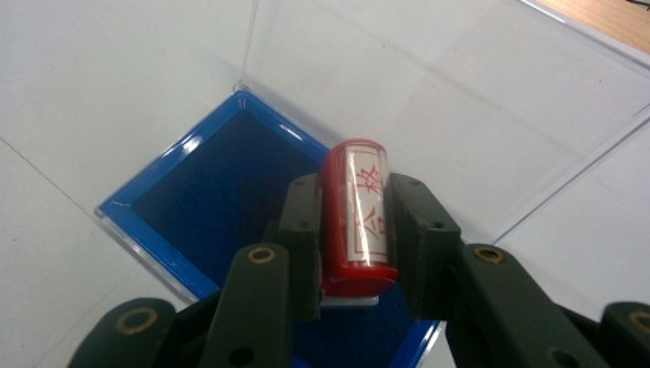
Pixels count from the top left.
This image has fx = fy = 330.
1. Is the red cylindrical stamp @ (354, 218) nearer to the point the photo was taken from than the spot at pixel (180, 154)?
Yep
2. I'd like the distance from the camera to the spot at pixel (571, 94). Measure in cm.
21.0 cm
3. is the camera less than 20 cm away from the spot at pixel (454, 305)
Yep
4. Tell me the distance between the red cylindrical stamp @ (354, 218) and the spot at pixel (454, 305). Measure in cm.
3.2 cm
